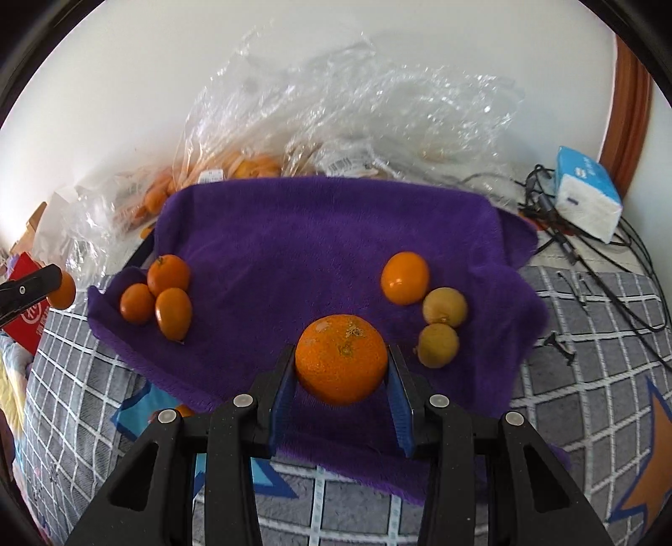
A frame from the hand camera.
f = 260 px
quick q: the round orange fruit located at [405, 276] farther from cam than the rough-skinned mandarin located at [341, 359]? yes
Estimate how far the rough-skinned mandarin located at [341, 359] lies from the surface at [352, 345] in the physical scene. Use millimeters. roughly 7 mm
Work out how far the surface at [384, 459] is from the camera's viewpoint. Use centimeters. roughly 9.3 cm
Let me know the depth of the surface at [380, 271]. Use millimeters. roughly 191 mm
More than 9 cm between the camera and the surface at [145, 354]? yes
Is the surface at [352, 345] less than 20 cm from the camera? yes
